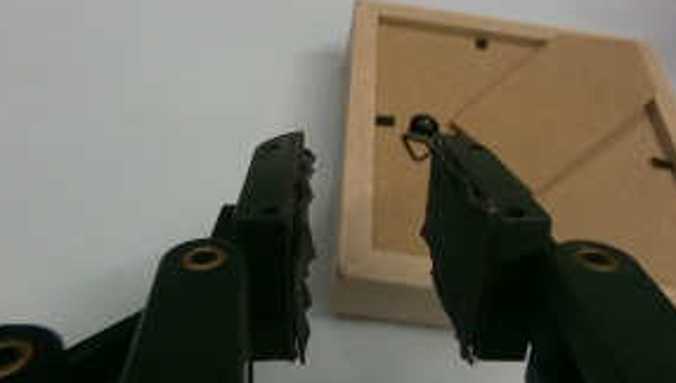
**Question:** Camera distance of the point at (x=183, y=145)? Answer in millimeters. Reply in plain English.
**Answer:** Looks like 186 mm.

**Question:** How far is the point at (x=608, y=124) from me, looking through this camera? Answer in millimeters. Reply in plain English.
**Answer:** 176 mm, roughly.

**Question:** Who is nearer to the camera, the point at (x=547, y=244) or the point at (x=596, y=202)? Reply in plain English.
**Answer:** The point at (x=547, y=244), it seems.

**Question:** Which object, the point at (x=596, y=72) or the point at (x=180, y=294), has more distance to the camera? Reply in plain English.
**Answer:** My answer is the point at (x=596, y=72).

**Question:** Estimate the camera's range to the point at (x=131, y=117). Answer in millimeters. Reply in plain English.
**Answer:** Depth: 191 mm.

